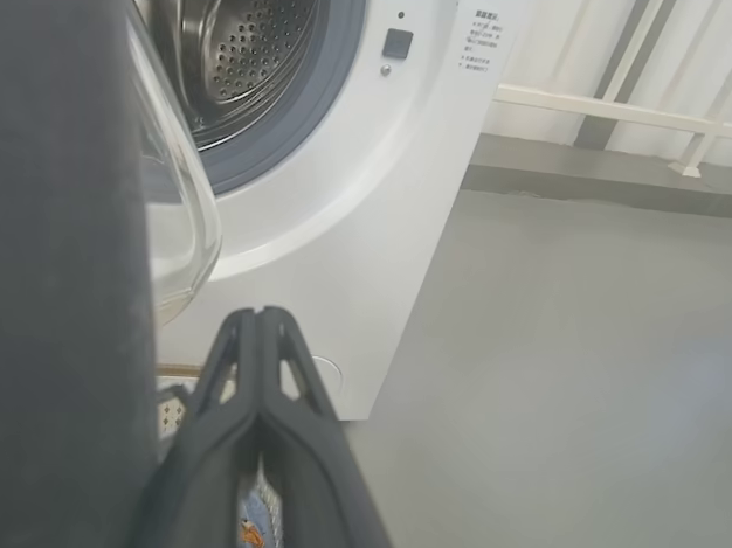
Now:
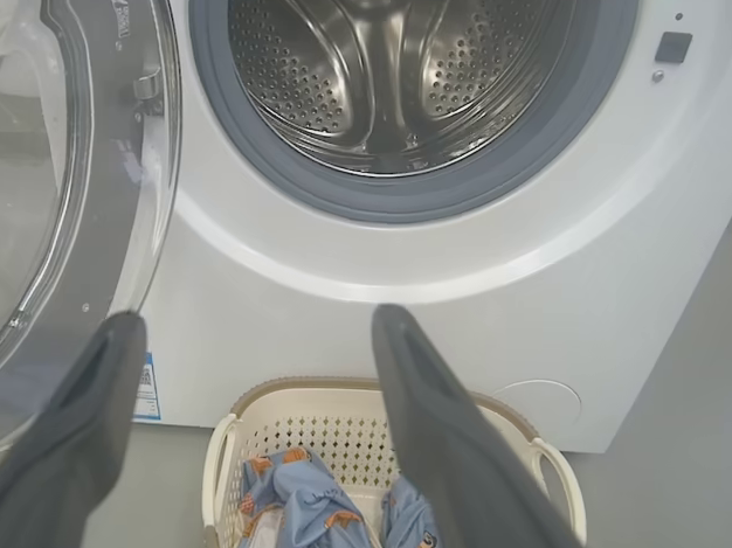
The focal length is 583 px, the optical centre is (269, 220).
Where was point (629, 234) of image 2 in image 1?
[368, 217]
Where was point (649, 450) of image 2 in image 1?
[405, 415]
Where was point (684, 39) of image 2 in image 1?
[406, 36]
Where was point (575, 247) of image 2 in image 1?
[322, 229]
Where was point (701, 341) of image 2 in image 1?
[457, 315]
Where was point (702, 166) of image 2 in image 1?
[425, 155]
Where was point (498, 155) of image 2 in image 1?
[249, 140]
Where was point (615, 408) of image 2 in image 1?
[368, 379]
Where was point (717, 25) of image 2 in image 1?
[433, 25]
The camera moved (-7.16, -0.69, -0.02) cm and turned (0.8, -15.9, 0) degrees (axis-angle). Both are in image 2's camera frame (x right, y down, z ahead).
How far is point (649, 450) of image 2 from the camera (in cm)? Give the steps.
Match in image 1: (405, 415)
Lens distortion: too large to triangulate
Depth ≈ 66.1 cm
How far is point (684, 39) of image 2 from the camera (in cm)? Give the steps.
Match in image 1: (406, 36)
Lens distortion: too large to triangulate
Depth ≈ 41.6 cm
